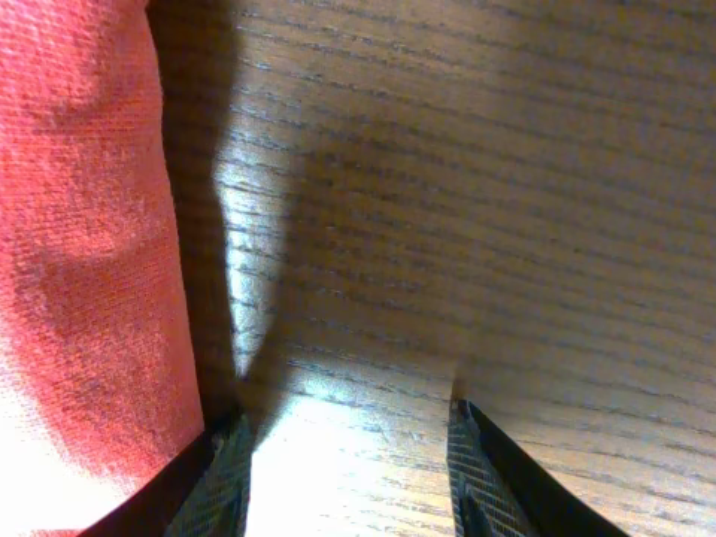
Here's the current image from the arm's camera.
According to the wrist camera, the cloth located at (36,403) sits relative to the claw's center line at 2 cm up.
Measured sideways from the fingers, the position of the cloth is 5 cm to the left.
